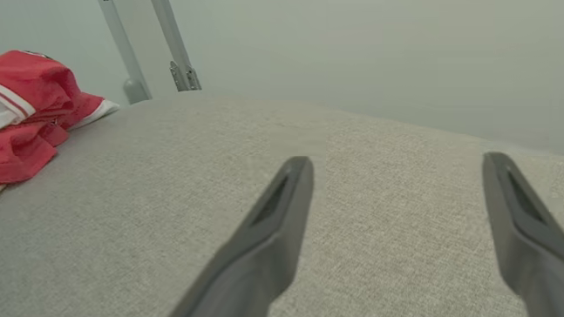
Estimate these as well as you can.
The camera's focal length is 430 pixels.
the surface at column 470, row 105 depth estimate: 61.7 centimeters
farther one between the surface at column 183, row 178 and the surface at column 255, row 283: the surface at column 183, row 178
the surface at column 255, row 283 to the surface at column 248, row 254 straight line: 0.6 centimeters
line length the surface at column 183, row 178 to the surface at column 356, row 244: 17.1 centimeters
